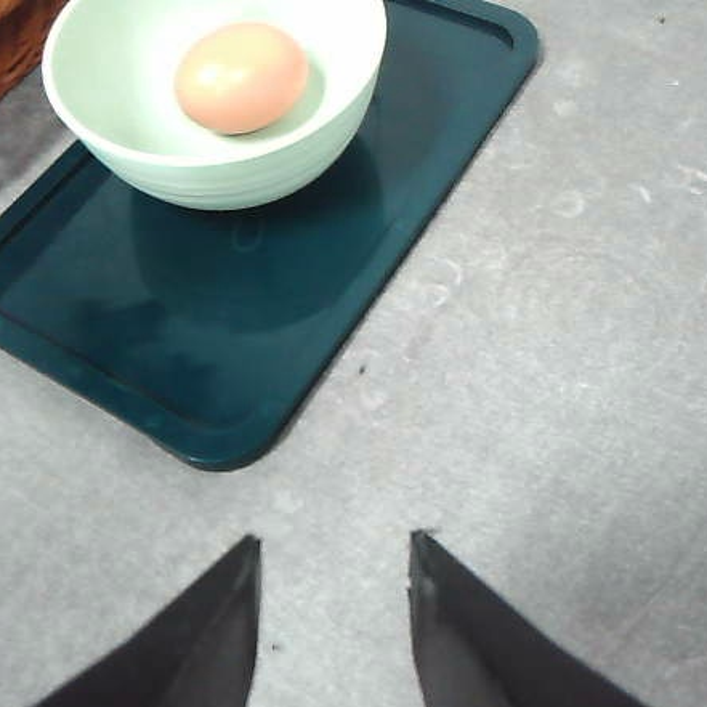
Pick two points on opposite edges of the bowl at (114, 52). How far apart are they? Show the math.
Physical size ≈ 11.7 cm
Edges: (52, 105), (367, 105)
Size in pixels = 367 - 52 = 315 px
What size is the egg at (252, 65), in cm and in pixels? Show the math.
Physical size ≈ 5.1 cm
Edges: (197, 121), (285, 33)
Size in pixels = √((285 - 197)² + (121 - 33)²) = 124 px
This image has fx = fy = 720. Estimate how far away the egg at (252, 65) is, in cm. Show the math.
Distance = focal length · physical size / size in pixels = 720 · 5.1 / 124 = 29.6 cm
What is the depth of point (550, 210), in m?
0.311
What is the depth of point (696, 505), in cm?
25.0
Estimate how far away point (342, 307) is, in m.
0.288
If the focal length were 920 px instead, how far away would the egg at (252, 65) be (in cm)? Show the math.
Distance = focal length · physical size / size in pixels = 920 · 5.1 / 124 = 37.8 cm
